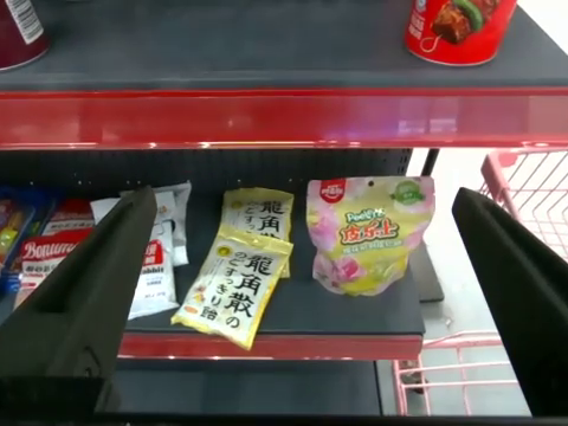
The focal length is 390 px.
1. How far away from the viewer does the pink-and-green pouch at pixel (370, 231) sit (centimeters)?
53.6 centimeters
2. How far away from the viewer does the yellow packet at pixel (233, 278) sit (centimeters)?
61.6 centimeters
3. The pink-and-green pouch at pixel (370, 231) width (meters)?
0.158 meters
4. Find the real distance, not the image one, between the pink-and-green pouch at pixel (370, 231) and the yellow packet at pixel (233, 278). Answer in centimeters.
22.6 centimeters
